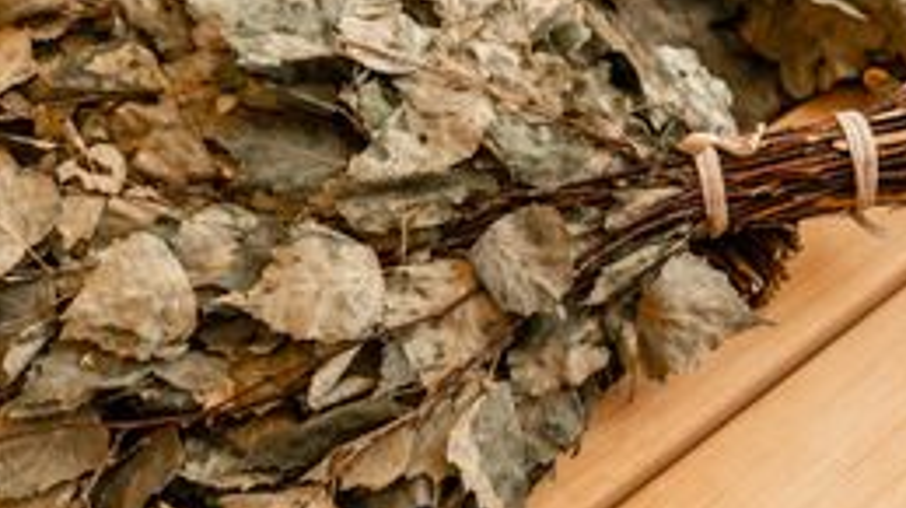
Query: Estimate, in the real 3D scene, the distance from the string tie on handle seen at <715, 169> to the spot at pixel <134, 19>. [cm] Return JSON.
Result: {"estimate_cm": 23.1}
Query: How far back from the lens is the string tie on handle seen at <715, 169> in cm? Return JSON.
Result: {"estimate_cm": 70.5}
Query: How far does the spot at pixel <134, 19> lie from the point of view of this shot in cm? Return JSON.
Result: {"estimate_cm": 73.6}
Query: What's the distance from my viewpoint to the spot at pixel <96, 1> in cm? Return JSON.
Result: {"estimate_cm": 75.0}
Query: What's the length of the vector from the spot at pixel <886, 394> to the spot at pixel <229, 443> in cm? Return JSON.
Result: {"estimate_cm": 25.3}
